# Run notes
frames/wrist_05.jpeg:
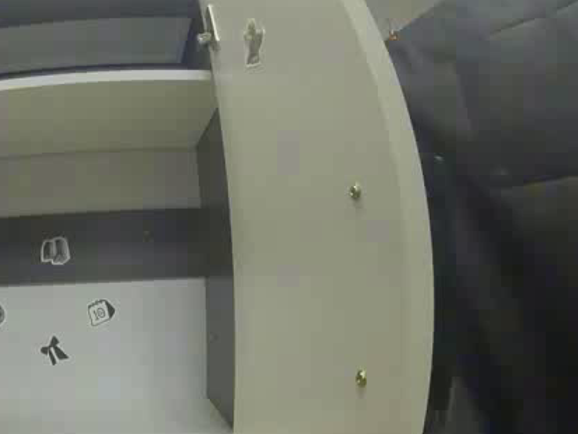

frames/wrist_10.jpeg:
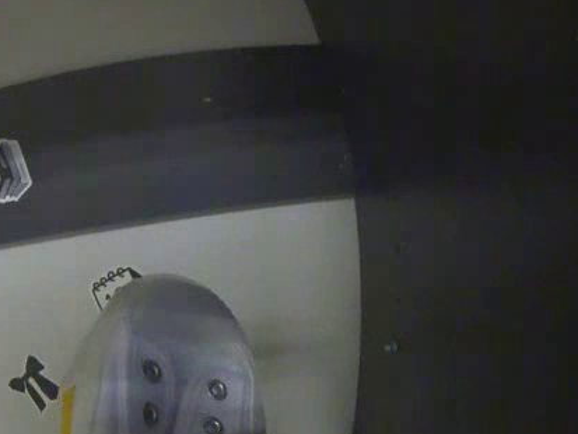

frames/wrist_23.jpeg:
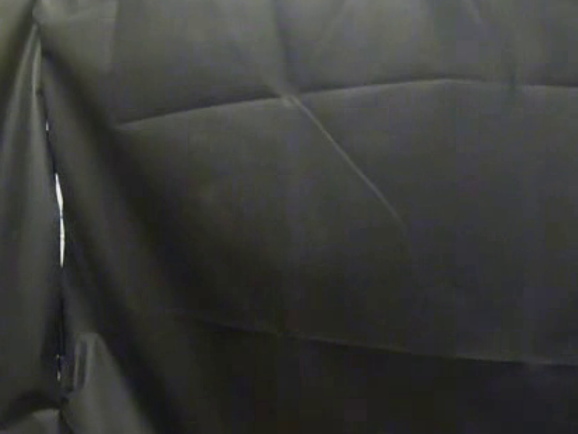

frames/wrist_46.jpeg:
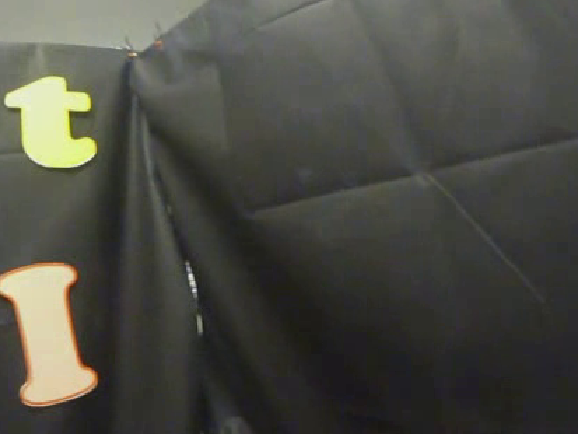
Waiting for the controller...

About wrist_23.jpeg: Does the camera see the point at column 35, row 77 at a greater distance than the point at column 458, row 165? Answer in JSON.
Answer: {"estimate": true}
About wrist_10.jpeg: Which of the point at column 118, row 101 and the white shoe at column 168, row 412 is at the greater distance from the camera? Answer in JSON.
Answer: {"estimate": "point at column 118, row 101"}
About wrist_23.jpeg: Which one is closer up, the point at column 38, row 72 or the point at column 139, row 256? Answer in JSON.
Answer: {"estimate": "point at column 139, row 256"}
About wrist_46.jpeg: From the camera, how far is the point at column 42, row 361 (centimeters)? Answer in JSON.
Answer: {"estimate_cm": 68.8}
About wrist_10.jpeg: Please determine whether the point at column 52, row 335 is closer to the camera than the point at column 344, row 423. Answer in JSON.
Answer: {"estimate": true}
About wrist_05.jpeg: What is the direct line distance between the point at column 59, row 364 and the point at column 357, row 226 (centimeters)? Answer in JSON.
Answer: {"estimate_cm": 56.0}
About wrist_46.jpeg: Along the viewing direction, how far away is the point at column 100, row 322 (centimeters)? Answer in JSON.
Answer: {"estimate_cm": 80.8}
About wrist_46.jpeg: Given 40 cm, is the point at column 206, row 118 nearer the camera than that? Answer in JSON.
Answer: {"estimate": false}
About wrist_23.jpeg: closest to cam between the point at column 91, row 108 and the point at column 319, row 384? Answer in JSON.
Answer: {"estimate": "point at column 319, row 384"}
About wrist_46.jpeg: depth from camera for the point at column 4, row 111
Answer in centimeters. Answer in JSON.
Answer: {"estimate_cm": 80.8}
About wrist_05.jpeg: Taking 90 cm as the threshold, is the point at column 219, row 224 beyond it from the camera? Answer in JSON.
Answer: {"estimate": false}
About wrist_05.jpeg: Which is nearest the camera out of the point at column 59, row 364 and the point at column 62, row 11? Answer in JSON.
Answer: {"estimate": "point at column 62, row 11"}
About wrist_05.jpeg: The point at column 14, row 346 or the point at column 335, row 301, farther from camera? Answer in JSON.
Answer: {"estimate": "point at column 14, row 346"}
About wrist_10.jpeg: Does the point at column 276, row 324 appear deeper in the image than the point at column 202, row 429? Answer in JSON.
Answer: {"estimate": true}
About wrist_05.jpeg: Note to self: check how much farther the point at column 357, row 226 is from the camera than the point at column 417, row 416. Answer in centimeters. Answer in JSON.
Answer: {"estimate_cm": 4.8}
